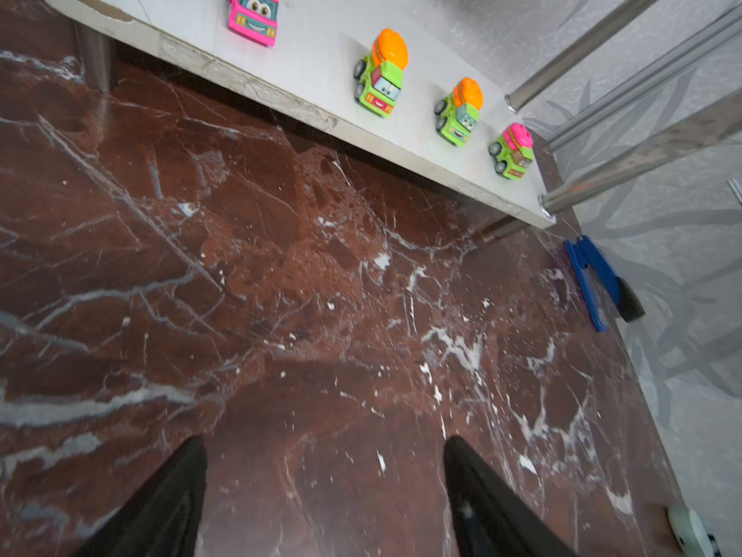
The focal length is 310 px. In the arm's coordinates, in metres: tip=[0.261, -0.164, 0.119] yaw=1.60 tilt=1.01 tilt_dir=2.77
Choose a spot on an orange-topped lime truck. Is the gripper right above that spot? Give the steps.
Orange-topped lime truck: at (381, 66)
Spot straight below the gripper: (221, 445)
Error right in the picture ≈ 0.058 m
Error up in the picture ≈ 0.232 m
Picture right, in the arm's axes = (cos(yaw), sin(yaw)) = (cos(1.60), sin(1.60)) = (-0.029, 1.000)
Picture up, in the arm's axes = (-sin(yaw), cos(yaw)) = (-1.000, -0.029)
Move = error right * picture right + error up * picture up = 0.058 * (-0.029, 1.000) + 0.232 * (-1.000, -0.029) = (-0.234, 0.051) m
Goal = tip + move = (0.261, -0.164) + (-0.234, 0.051) = (0.027, -0.113) m
Length of the move = sqrt((-0.234)^2 + 0.051^2) = 0.239 m
Lined up (within 0.02 m)? 0.239 >= 0.02, so no
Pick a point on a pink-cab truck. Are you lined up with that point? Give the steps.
Pink-cab truck: at (263, 18)
Spot straight below the gripper: (221, 445)
Error right in the picture ≈ -0.028 m, after correcting for the viewing angle (in raw pixels, the point is right of the landing spot)
Error up in the picture ≈ 0.223 m
Picture right, in the arm's axes = (cos(yaw), sin(yaw)) = (cos(1.60), sin(1.60)) = (-0.029, 1.000)
Picture up, in the arm's axes = (-sin(yaw), cos(yaw)) = (-1.000, -0.029)
Move = error right * picture right + error up * picture up = -0.028 * (-0.029, 1.000) + 0.223 * (-1.000, -0.029) = (-0.222, -0.034) m
Goal = tip + move = (0.261, -0.164) + (-0.222, -0.034) = (0.039, -0.198) m
Length of the move = sqrt((-0.222)^2 + (-0.034)^2) = 0.225 m
Lined up (within 0.02 m)? 0.225 >= 0.02, so no
